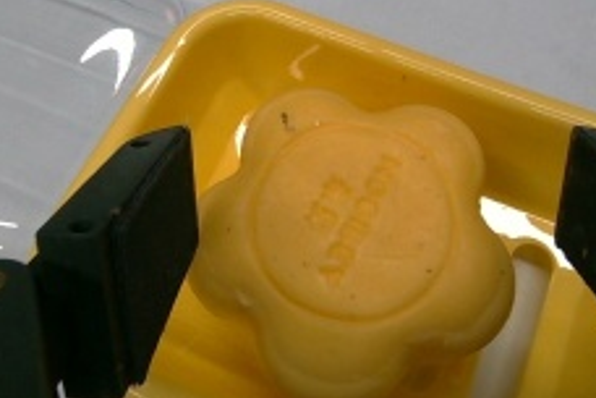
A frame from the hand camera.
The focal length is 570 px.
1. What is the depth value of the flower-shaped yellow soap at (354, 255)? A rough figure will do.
Roughly 10 centimetres.
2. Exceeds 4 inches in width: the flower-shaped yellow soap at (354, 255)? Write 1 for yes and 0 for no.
0
